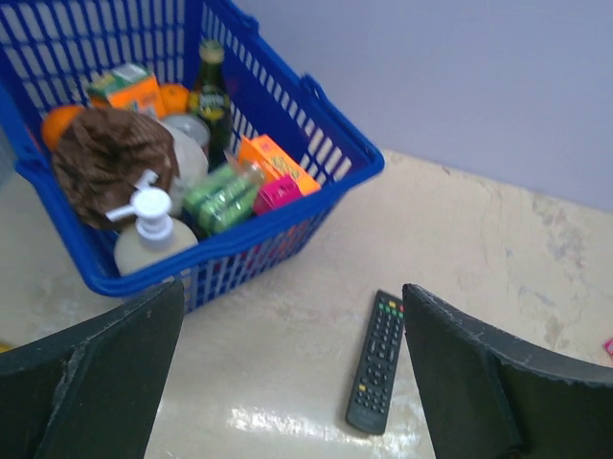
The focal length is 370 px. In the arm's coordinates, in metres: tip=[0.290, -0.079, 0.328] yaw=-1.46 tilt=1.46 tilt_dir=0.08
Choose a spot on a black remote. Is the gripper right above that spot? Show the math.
Black remote: at (374, 382)
Spot straight below the gripper: (229, 421)
Gap right in the picture ~ 0.162 m
Gap up in the picture ~ 0.042 m
Picture right, in the arm's axes = (cos(yaw), sin(yaw)) = (cos(-1.46), sin(-1.46)) = (0.111, -0.994)
Picture up, in the arm's axes = (-sin(yaw), cos(yaw)) = (0.994, 0.111)
Move = gap right * picture right + gap up * picture up = 0.162 * (0.111, -0.994) + 0.042 * (0.994, 0.111) = (0.060, -0.156) m
New position = tip + move = (0.290, -0.079) + (0.060, -0.156) = (0.350, -0.235) m
Distance to move = sqrt(0.060**2 + (-0.156)**2) = 0.167 m
Lined up (within 0.02 m)? 0.167 >= 0.02, so no
